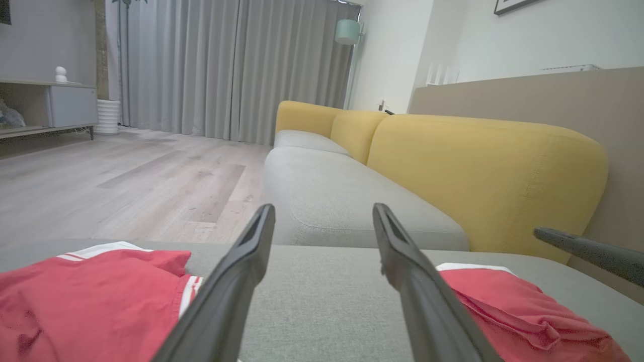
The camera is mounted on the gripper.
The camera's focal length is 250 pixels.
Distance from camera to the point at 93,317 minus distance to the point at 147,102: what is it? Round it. -298 centimetres
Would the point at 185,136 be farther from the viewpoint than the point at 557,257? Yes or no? Yes
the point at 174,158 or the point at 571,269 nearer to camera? The point at 571,269
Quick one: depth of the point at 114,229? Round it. 100 centimetres
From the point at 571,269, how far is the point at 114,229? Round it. 150 centimetres
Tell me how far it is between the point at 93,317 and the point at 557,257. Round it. 103 centimetres
